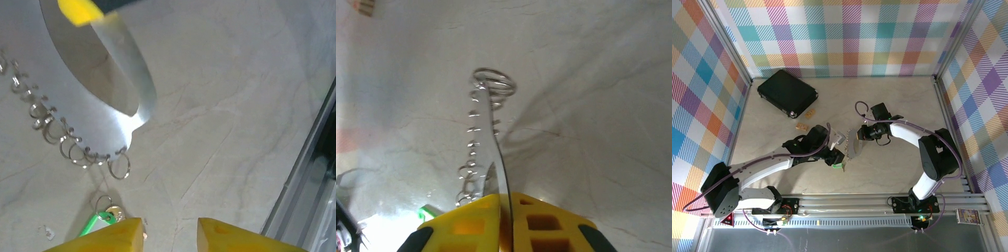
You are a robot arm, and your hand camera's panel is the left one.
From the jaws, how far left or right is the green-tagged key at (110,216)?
left 1.8 inches
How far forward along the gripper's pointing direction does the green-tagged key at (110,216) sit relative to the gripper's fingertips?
3.2 inches
